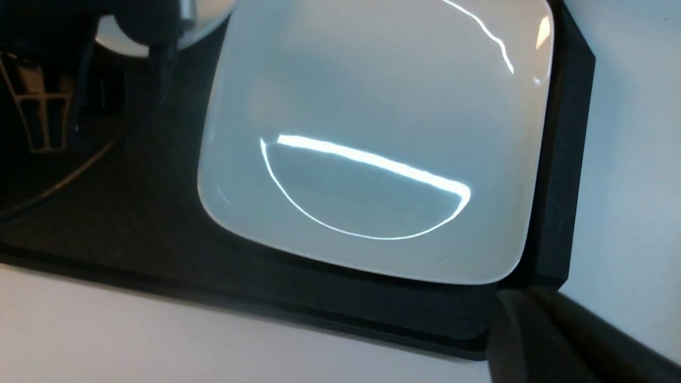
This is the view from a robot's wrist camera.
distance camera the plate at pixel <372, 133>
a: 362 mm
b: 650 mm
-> a: 362 mm
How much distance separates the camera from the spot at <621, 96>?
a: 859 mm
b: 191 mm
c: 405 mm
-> c: 405 mm
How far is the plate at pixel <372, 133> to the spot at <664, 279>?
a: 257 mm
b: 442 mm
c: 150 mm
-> a: 257 mm
